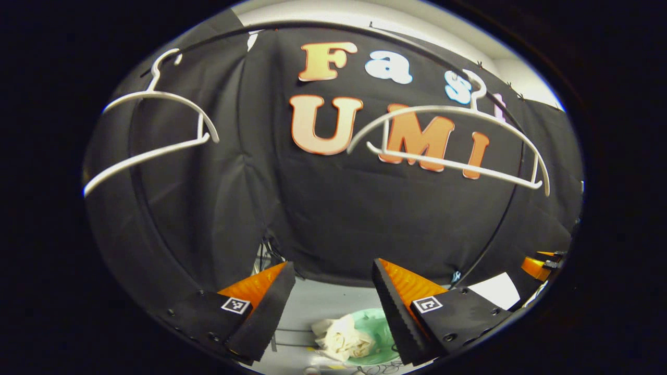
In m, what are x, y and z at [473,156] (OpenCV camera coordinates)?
(0.724, -0.193, 0.612)

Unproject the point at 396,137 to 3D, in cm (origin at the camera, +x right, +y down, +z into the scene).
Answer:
(28.7, -26.5, 67.9)

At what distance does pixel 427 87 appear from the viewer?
0.583 m

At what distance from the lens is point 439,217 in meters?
0.754

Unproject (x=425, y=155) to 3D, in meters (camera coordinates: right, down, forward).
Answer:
(0.441, -0.181, 0.689)

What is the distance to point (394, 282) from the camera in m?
0.096

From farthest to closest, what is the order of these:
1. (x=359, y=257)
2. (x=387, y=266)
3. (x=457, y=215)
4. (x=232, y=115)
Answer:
(x=359, y=257) > (x=457, y=215) > (x=232, y=115) > (x=387, y=266)

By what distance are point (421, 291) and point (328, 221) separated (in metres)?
0.841

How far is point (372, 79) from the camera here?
0.608 metres

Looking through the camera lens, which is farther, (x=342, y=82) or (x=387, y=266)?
(x=342, y=82)

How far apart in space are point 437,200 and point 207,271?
1.227 m

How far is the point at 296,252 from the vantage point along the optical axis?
106.2 centimetres

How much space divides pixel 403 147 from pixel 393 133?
3.34 inches

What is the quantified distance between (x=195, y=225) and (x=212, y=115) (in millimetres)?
525

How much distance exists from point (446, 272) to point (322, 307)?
933 mm

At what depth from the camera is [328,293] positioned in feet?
3.300

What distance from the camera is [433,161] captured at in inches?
26.37

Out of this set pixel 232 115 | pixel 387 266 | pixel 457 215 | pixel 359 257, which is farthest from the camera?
pixel 359 257

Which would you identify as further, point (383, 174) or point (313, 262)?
point (313, 262)

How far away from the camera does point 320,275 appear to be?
1119 millimetres

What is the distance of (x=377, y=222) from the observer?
0.855m

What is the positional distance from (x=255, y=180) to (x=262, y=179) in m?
0.041
